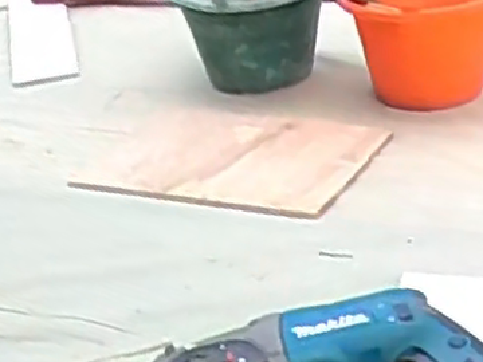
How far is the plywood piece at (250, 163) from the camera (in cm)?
129.1
